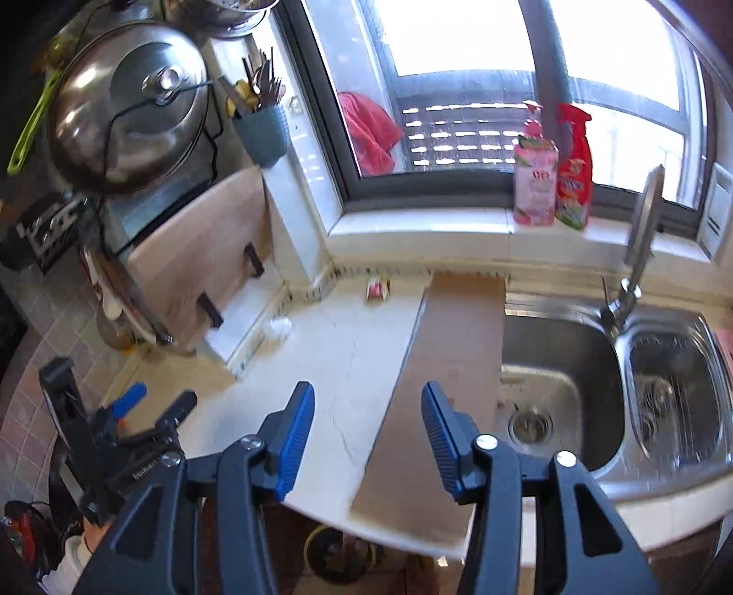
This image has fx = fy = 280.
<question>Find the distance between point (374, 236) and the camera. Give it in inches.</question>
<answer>25.2 in</answer>
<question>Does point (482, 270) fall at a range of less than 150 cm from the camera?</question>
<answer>yes</answer>
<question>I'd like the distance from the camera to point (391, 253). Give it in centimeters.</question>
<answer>65.8 cm</answer>
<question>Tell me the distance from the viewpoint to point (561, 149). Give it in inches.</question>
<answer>15.4 in</answer>
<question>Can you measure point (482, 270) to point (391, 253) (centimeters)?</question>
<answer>21.6 cm</answer>
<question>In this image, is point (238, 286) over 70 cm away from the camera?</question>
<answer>no</answer>
